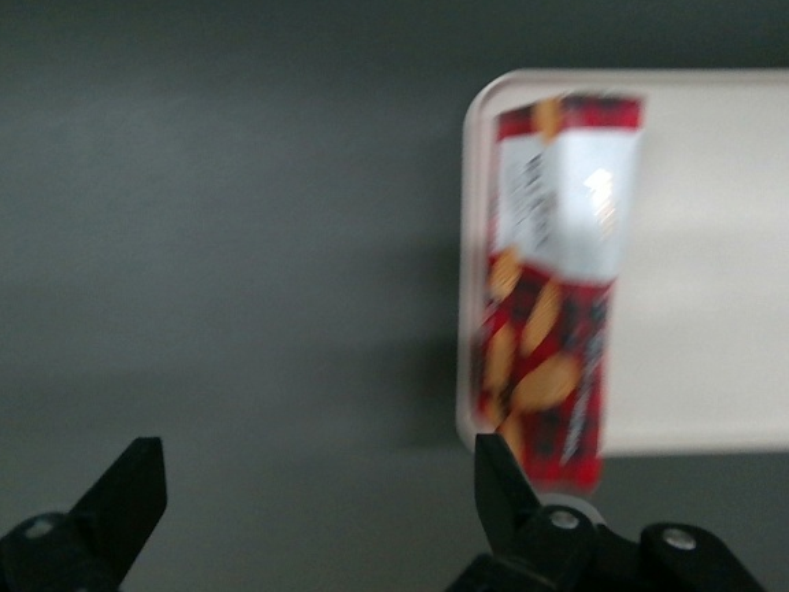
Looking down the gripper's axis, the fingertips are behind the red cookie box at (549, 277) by 12.7 centimetres.
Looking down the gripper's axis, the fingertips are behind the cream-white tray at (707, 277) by 22.0 centimetres.
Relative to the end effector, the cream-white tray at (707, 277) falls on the right.
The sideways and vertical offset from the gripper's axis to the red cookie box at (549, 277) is 11.8 centimetres right and 2.8 centimetres up.
